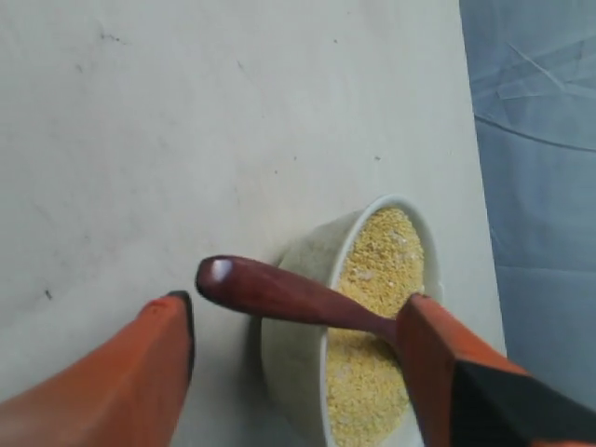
are my fingertips left of the handle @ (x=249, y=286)? Answer: No
Does 20 mm of forward motion overshoot the bowl @ (x=292, y=346), in terms of where the gripper's fingertips end up? Answer: No
